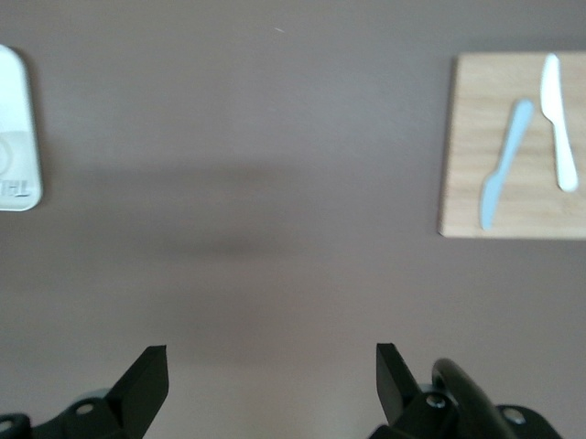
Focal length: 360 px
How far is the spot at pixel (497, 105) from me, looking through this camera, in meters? Estimated at 0.455 m.
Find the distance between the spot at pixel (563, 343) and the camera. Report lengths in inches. 21.2 in, roughly.
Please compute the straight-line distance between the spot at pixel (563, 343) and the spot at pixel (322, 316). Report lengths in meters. It's about 0.372 m.
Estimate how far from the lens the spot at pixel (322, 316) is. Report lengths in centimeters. It's 53.8 cm away.
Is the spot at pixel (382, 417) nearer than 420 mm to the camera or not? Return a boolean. False
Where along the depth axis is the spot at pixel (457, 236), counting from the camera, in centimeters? The depth is 49.4 cm.
